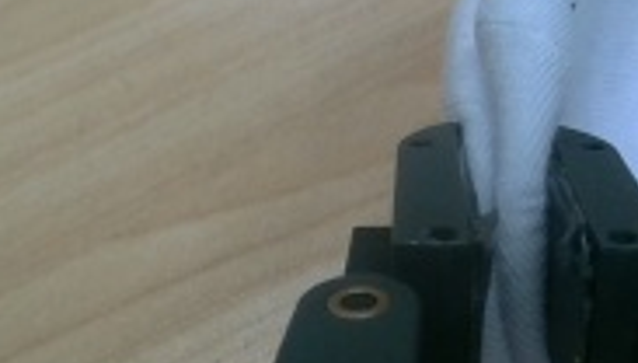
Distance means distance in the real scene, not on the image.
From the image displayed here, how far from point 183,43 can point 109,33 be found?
16mm

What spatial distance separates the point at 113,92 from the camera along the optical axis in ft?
0.521

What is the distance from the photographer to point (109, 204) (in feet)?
0.480

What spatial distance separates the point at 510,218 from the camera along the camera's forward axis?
0.324ft

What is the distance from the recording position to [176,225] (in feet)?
0.464

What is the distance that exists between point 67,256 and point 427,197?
7.8cm

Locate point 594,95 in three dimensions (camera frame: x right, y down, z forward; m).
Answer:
(0.049, -0.015, 0.128)

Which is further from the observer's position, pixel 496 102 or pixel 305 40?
pixel 305 40

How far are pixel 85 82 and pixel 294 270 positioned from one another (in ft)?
0.202

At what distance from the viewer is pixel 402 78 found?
0.147m

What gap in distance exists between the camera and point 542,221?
0.097 metres

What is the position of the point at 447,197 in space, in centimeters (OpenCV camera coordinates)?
(1.6, 0.2, 9.0)

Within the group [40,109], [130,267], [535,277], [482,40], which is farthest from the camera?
[40,109]

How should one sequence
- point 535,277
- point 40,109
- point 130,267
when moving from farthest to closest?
point 40,109 → point 130,267 → point 535,277

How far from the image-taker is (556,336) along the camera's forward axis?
9.0 cm

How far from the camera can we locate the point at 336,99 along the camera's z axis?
0.485 ft

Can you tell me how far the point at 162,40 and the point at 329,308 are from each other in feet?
0.331

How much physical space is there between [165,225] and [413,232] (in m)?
0.069

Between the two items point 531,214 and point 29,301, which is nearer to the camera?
point 531,214

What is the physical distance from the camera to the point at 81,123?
0.513 ft

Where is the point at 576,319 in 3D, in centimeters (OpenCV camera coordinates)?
(2.9, 1.6, 8.2)

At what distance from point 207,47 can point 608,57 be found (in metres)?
0.079

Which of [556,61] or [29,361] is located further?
[29,361]
